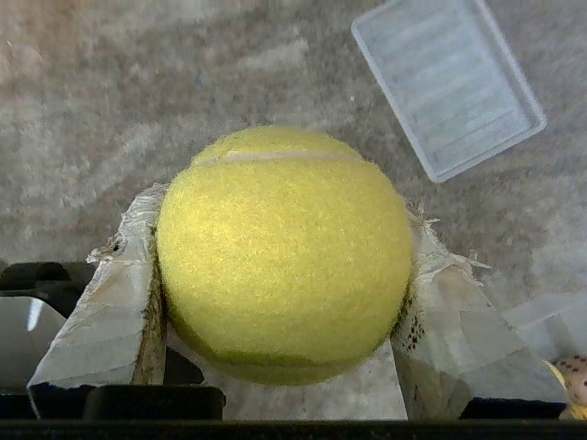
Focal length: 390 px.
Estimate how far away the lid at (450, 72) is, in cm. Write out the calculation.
Physical size ≈ 18.6 cm
Edge pixels: (390, 104), (507, 43)
Size in pixels = √((507 − 390)² + (104 − 43)²) = 132 px
Distance = focal length × physical size / size in pixels = 390 × 18.6 / 132 = 55.0 cm
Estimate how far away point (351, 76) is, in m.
0.585
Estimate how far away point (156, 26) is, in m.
0.604
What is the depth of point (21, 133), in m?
0.625
